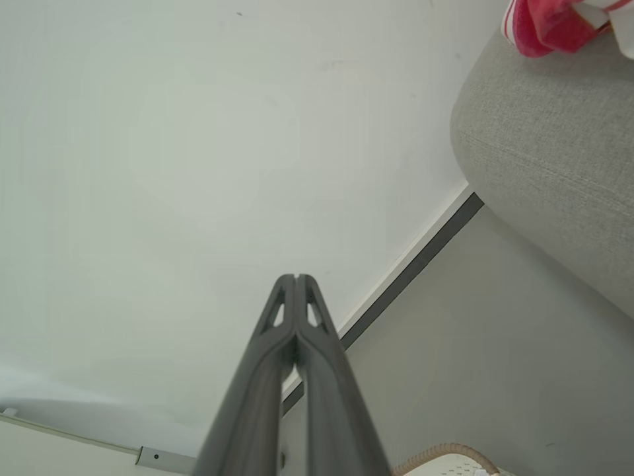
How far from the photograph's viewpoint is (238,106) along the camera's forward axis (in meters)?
0.56

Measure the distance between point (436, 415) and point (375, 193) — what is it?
1.423ft

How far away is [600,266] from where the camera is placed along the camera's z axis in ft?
0.74

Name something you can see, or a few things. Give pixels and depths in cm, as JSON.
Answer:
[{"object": "seat", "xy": [591, 164], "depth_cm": 21.0}, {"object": "clothing", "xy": [545, 26], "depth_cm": 20.3}]

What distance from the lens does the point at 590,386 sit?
0.41m

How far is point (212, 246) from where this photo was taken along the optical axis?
0.68 m

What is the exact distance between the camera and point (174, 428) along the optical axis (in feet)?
3.19

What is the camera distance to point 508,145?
0.28 meters

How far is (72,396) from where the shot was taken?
2.795ft

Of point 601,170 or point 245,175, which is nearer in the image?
point 601,170

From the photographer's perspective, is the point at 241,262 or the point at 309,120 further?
the point at 241,262

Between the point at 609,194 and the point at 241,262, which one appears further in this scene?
the point at 241,262

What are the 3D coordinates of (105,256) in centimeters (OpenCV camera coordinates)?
(-44.9, 3.9, 66.1)

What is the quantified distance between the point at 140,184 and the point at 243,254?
24.1 centimetres

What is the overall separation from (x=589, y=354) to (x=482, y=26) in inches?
20.57

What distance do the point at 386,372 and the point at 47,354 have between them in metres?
0.85

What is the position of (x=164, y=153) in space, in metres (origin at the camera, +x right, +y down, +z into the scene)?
(-0.276, -0.151, 0.581)

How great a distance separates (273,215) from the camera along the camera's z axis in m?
0.67
